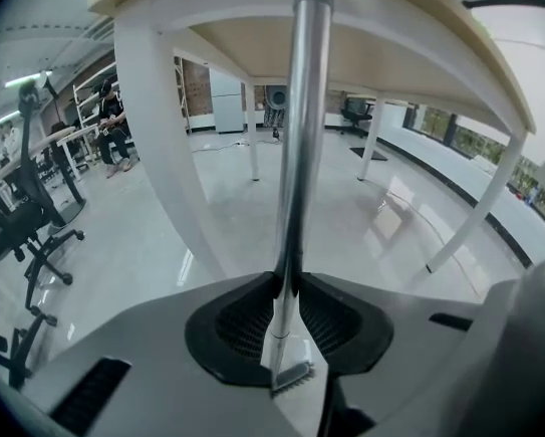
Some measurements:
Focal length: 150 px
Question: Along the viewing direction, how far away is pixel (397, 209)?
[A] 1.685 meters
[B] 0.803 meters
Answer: B

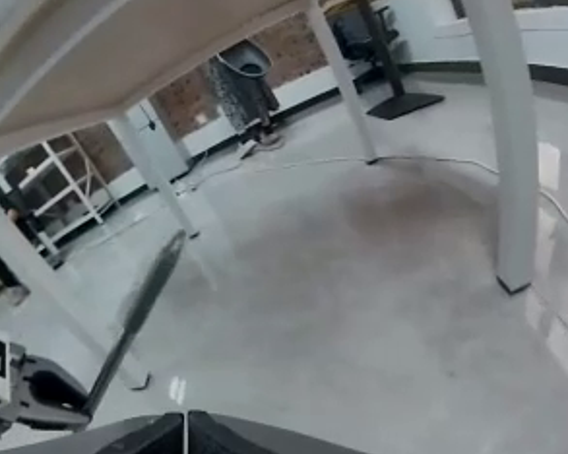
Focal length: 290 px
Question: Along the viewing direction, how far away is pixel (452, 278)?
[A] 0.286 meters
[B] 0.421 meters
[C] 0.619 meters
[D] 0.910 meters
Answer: C

